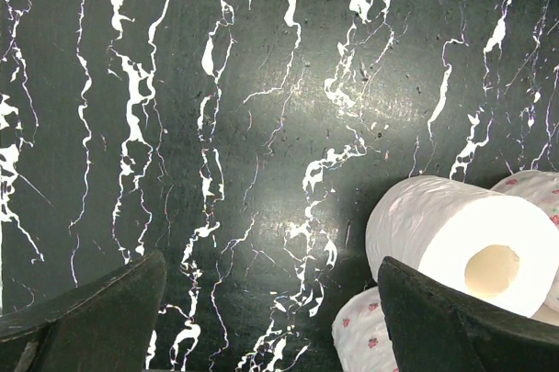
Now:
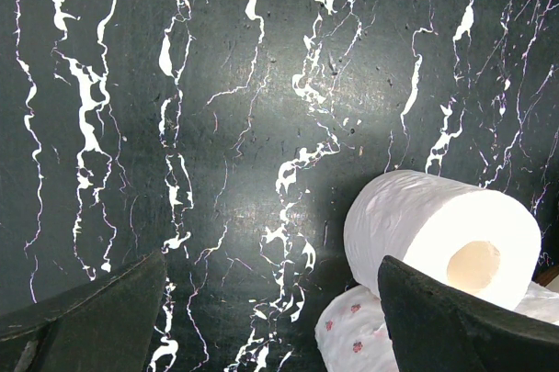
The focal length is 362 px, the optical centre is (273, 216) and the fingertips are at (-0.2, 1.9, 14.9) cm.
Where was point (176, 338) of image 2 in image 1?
[199, 323]
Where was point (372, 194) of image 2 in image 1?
[396, 196]
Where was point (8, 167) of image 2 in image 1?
[61, 152]
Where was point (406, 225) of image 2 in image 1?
[427, 225]
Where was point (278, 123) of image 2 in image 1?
[308, 124]
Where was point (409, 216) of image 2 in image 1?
[430, 217]
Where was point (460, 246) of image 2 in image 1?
[478, 249]
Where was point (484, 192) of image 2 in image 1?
[505, 197]
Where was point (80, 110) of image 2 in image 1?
[128, 103]
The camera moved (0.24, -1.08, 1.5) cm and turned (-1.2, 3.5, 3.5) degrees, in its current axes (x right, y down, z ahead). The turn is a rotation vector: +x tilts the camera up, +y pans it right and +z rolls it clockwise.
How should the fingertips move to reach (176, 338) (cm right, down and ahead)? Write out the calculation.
In image 1: (199, 323)
Lens distortion: small
Corrected for the turn = (199, 323) rotated by (1.2, -3.5, -3.5) degrees = (183, 321)
Disparity in y = 321 - 338 = -17 px
Pixels from centre = 321 - 216 = 105 px
Depth = (focal length * move down - pixels from centre * move ahead) / disparity = (362 * (-1.08) - 105 * 1.5) / (-17) = (-390.96 - 157.5) / (-17) = -548.46 / (-17) = 32.3 cm
Right of the camera: about -8.8 cm
Down from the camera: about 11.0 cm
Offset = (right, down, depth) - fingertips = (-8.8, 11.0, 32.3) - (-0.2, 1.9, 14.9) = (-8.6, 9.1, 17.4) cm
Between the fingers? no
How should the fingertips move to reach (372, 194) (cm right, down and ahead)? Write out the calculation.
In image 1: (396, 196)
Lens distortion: small
Corrected for the turn = (396, 196) rotated by (1.2, -3.5, -3.5) degrees = (370, 182)
Disparity in y = 182 - 194 = -12 px
Pixels from centre = 182 - 216 = -34 px
Depth = (focal length * move down - pixels from centre * move ahead) / disparity = (362 * (-1.08) - (-34) * 1.5) / (-12) = (-390.96 - (-51)) / (-12) = -339.96 / (-12) = 28.3 cm
Right of the camera = (x - centre x) * depth / focal length = (372 - 273) * 28.3 / 362 = 7.7 cm
Down from the camera = (y - centre y) * depth / focal length = (194 - 216) * 28.3 / 362 = -1.7 cm
Offset = (right, down, depth) - fingertips = (7.7, -1.7, 28.3) - (-0.2, 1.9, 14.9) = (7.9, -3.6, 13.4) cm
Between the fingers? no
